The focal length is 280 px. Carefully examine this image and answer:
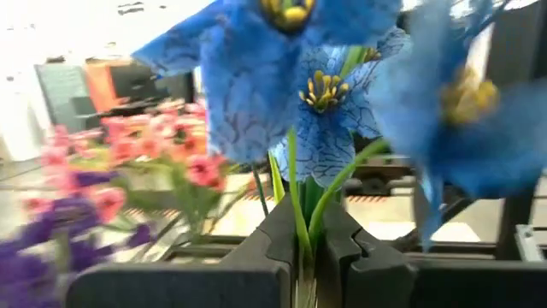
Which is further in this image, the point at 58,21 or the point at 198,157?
the point at 58,21

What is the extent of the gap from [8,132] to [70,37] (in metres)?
1.796

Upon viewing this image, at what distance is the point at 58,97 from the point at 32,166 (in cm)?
116.2

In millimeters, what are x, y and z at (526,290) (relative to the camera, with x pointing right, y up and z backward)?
(33, -17, -36)

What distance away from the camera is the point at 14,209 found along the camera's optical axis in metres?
3.060

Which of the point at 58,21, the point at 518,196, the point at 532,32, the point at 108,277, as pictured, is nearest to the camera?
the point at 108,277

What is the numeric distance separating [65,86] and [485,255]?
18.360ft

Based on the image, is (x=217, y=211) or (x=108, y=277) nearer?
(x=108, y=277)

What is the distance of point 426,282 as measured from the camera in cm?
3.5

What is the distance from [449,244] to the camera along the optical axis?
0.604 m

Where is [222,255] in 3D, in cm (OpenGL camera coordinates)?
(-12.5, -23.2, -64.8)

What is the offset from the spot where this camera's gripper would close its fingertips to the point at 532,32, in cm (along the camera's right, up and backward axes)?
(39.4, 21.5, -32.3)

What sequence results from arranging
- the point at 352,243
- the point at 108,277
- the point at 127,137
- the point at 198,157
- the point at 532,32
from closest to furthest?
the point at 108,277 → the point at 352,243 → the point at 198,157 → the point at 127,137 → the point at 532,32

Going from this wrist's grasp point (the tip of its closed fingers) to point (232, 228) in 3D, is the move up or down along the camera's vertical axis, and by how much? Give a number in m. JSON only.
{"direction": "down", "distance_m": 0.179}

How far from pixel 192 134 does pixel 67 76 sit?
17.554ft

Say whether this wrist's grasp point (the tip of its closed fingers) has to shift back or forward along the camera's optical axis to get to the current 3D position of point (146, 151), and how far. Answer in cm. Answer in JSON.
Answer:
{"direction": "forward", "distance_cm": 26.0}

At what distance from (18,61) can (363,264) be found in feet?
18.573

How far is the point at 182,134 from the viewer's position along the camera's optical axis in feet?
1.139

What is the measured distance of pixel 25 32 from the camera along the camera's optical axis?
3949 mm

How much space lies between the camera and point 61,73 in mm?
4355

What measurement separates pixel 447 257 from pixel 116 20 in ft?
17.063

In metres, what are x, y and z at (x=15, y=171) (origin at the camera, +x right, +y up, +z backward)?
(-3.945, -0.228, -4.152)

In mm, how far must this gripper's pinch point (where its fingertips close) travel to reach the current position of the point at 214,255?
605

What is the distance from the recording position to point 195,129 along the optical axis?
0.334m

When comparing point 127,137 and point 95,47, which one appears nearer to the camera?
point 127,137

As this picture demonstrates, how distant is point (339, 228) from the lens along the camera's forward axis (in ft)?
0.245

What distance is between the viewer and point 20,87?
13.689 ft
